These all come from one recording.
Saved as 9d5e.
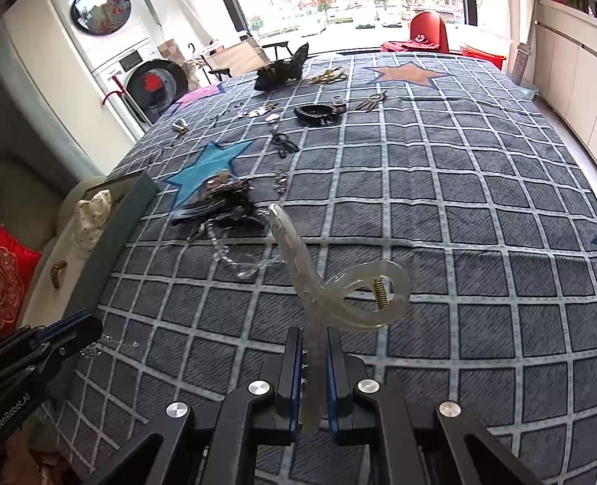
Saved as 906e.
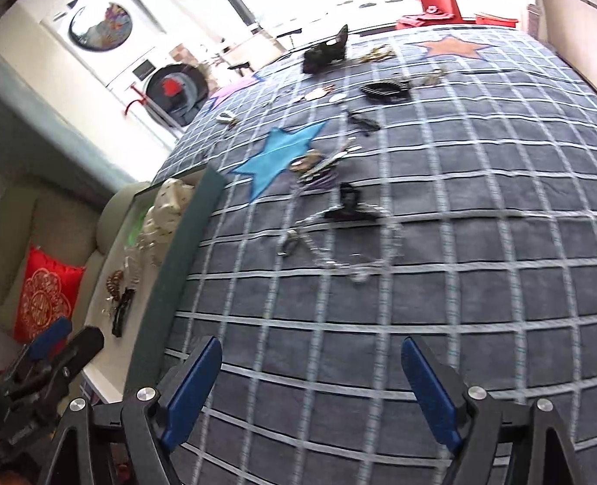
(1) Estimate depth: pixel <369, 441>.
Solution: 115 mm
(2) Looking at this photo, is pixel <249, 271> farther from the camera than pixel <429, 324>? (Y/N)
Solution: Y
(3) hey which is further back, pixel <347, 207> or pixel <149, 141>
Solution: Pixel <149, 141>
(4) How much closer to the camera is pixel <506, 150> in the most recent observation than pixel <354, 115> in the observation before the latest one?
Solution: 120 mm
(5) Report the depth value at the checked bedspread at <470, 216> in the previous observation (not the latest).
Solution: 166 mm
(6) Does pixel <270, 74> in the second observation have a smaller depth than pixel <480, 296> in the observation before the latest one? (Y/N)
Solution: N
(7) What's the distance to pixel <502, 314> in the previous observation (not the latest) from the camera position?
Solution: 120 mm
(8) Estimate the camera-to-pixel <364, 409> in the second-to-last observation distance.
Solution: 69 mm
